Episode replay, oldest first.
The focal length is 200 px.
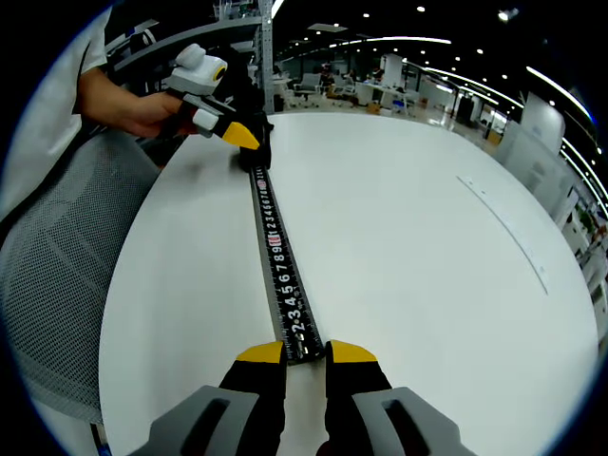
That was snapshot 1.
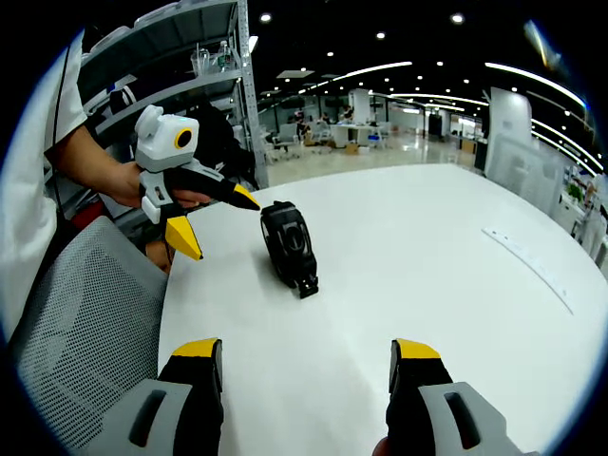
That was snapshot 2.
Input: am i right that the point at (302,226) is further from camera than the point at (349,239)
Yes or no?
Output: No.
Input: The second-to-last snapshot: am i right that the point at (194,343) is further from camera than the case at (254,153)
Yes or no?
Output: No.
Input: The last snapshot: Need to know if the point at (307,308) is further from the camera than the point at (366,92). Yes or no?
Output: No.
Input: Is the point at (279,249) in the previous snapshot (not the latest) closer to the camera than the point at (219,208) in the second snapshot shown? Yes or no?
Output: Yes.
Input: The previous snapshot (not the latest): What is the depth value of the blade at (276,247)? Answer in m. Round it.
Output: 0.17 m.
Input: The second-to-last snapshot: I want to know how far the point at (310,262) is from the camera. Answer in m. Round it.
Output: 0.17 m.
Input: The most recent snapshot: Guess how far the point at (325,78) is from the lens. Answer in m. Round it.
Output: 4.53 m.
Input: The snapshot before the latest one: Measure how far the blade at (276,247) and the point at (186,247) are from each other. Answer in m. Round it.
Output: 0.09 m.
